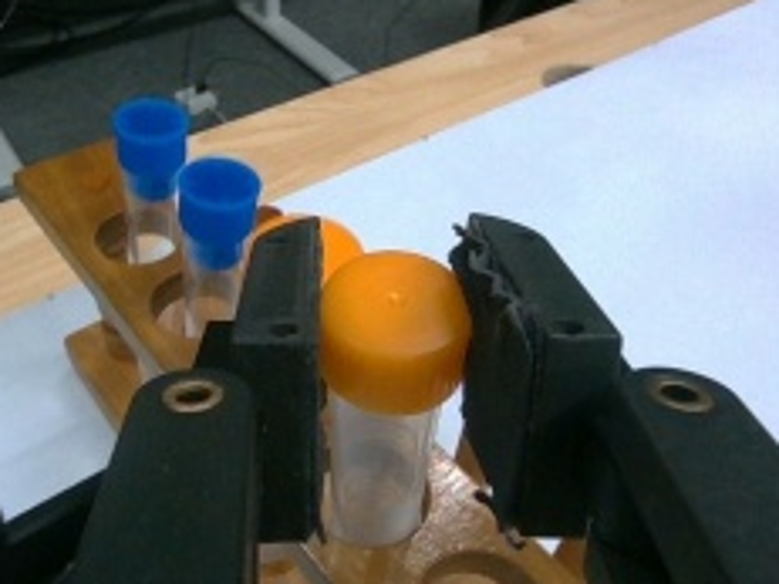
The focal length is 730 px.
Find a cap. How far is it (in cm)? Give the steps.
Position in the image: (146, 119)
Endpoints: (150, 99), (150, 197)
Span in the image = 197 - 99 = 98 px
Physical span ~ 2.2 cm
Depth = focal length * physical span / span in the image = 730 * 2.2 / 98 = 16.4 cm
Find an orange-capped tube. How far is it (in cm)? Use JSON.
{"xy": [396, 329], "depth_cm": 8.3}
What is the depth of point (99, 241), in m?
0.19
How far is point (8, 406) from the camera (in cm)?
25.0
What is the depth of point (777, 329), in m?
0.29
